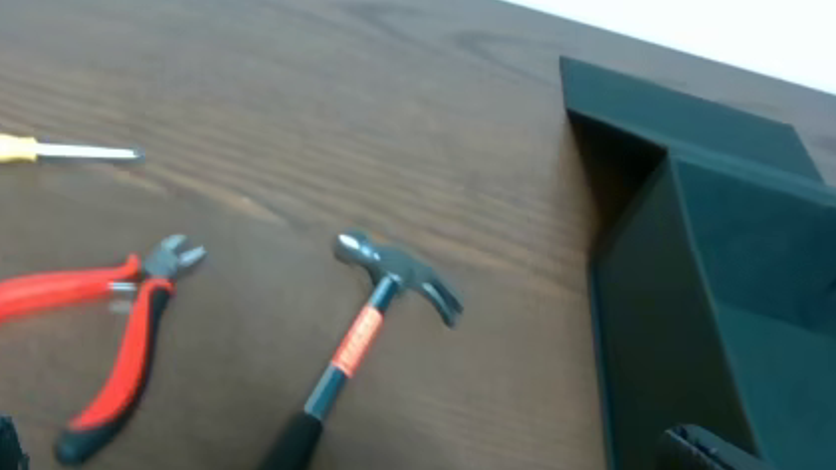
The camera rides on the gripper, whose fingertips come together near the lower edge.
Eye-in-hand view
Question: Quick sanity check: is the red-handled pliers at pixel column 32, row 293 closer than 40cm to the end effector tips?
a) Yes b) No
Answer: a)

Question: aligned with the hammer at pixel column 401, row 273 within 4cm?
a) No b) Yes
Answer: a)

Question: Along the gripper's pointing direction, how far is the fingertip plane from the hammer at pixel column 401, row 273?
a) 67cm b) 10cm c) 36cm d) 19cm
Answer: d)

